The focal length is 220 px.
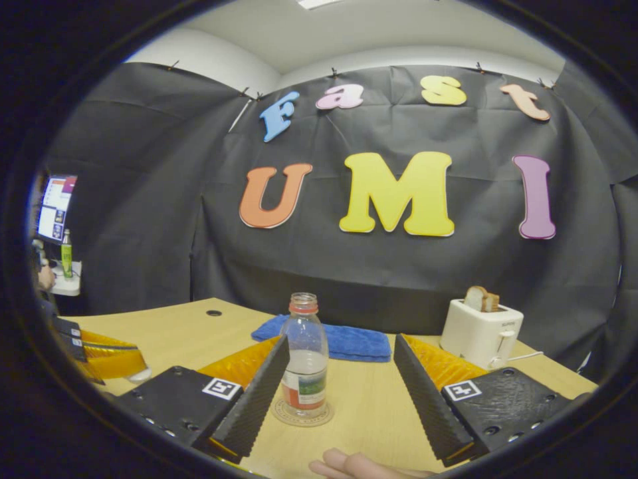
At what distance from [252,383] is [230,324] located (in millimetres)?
612

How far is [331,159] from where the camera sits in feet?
2.524

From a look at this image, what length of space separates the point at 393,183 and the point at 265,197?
53.5cm

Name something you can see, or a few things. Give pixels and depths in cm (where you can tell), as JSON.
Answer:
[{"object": "green bottle", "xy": [66, 261]}, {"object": "lit monitor screen", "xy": [54, 207]}, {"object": "white boxy toaster", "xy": [480, 334], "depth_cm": 28.7}]

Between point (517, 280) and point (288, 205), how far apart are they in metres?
0.849

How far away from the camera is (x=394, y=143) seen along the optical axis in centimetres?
64.9

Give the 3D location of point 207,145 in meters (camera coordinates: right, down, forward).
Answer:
(-0.715, -0.660, 1.082)

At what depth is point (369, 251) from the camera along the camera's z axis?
2.083 feet

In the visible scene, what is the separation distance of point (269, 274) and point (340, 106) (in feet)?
2.916

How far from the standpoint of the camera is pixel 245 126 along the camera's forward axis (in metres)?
1.158

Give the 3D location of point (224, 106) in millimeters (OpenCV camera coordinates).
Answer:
(-706, -1064, 1119)

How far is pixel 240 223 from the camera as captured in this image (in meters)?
0.923

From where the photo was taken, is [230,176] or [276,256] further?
[230,176]

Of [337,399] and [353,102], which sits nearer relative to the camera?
[337,399]

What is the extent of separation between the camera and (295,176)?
841mm

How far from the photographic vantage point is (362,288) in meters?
0.626

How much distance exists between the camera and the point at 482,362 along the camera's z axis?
265 mm

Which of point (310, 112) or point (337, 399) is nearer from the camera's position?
point (337, 399)
